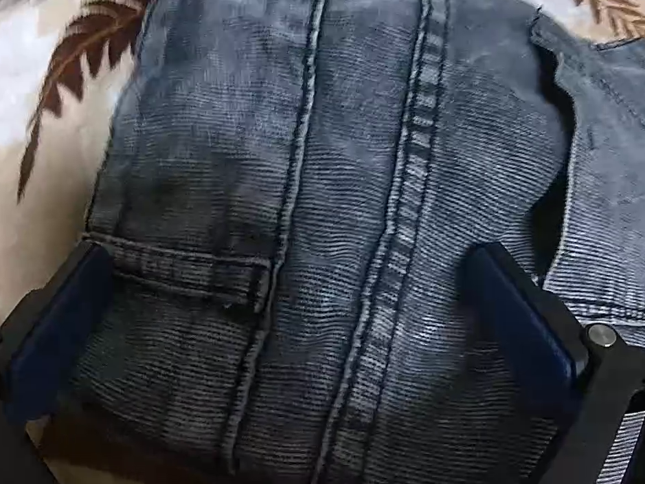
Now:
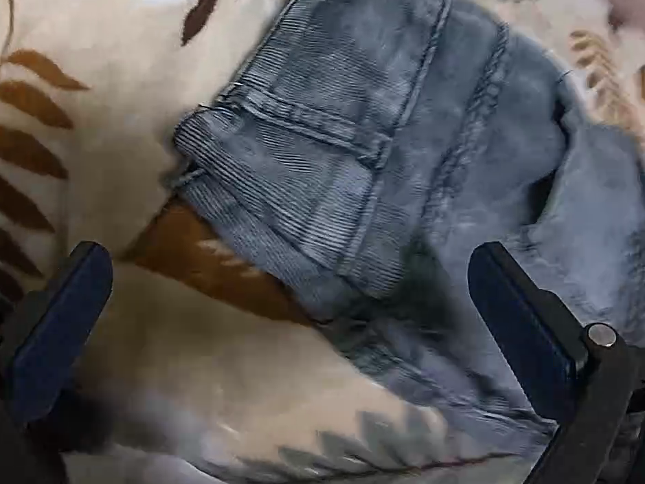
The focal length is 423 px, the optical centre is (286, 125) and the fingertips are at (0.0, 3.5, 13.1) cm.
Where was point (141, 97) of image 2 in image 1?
out of view
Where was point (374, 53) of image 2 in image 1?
[227, 126]
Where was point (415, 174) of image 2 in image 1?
[323, 297]
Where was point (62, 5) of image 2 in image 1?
out of view
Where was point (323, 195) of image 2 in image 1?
[177, 382]
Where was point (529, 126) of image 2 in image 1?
[499, 131]
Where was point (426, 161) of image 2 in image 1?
[337, 269]
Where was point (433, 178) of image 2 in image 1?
[356, 288]
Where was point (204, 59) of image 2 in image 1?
[44, 210]
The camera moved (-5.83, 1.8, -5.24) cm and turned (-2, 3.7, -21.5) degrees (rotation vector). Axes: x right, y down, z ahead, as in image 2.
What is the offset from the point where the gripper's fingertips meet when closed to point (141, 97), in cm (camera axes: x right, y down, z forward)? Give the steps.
Match in image 1: out of view, so can't triangulate
Depth by eye ≈ 15.7 cm
Right of the camera ≈ -5.7 cm
Down from the camera ≈ -1.1 cm
Offset = (right, down, depth) − fingertips = (-5.7, -1.1, 15.7) − (0.0, 3.5, 13.1) = (-5.7, -4.6, 2.6) cm
Between the fingers? no
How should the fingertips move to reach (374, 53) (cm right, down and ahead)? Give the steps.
Match in image 1: (227, 126)
Lens distortion: small
Without the rotation = (227, 126) rotated by (2, -3.7, 21.5) degrees = (206, 84)
Disparity in x = 206 − 374 = -168 px
Pixels from centre = 206 − 286 = -80 px
Depth = (focal length × move right − pixels from centre × move ahead) ÷ disparity = (423 × (-5.83) − (-80) × (-5.24)) ÷ (-168) = (-2466.09 − 419.2) ÷ (-168) = -2885.29 ÷ (-168) = 17.2 cm
Right of the camera = (x − centre x) × depth ÷ focal length = (374 − 286) × 17.2 ÷ 423 = 3.6 cm
Down from the camera = (y − centre y) × depth ÷ focal length = (53 − 125) × 17.2 ÷ 423 = -2.9 cm
Offset = (right, down, depth) − fingertips = (3.6, -2.9, 17.2) − (0.0, 3.5, 13.1) = (3.6, -6.4, 4.1) cm
Between the fingers? no
